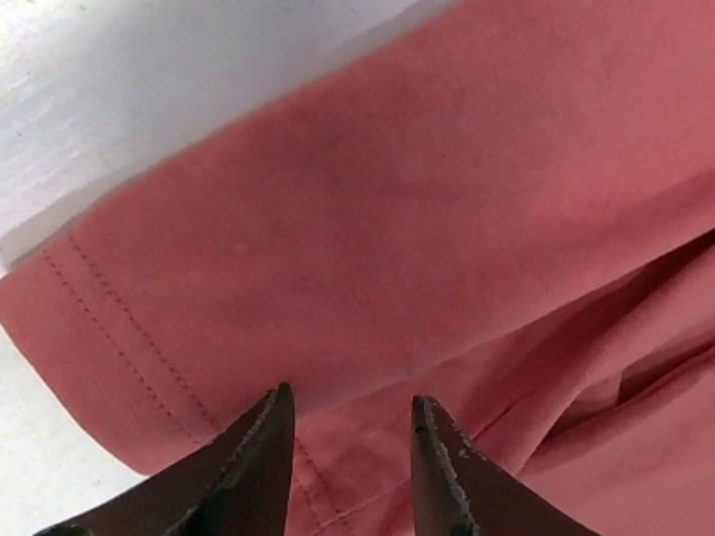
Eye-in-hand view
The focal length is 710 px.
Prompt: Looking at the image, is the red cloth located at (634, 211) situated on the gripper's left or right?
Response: right

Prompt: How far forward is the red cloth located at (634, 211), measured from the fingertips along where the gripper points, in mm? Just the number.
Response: 45

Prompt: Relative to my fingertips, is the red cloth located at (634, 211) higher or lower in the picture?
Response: higher

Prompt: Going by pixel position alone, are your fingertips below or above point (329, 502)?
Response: above

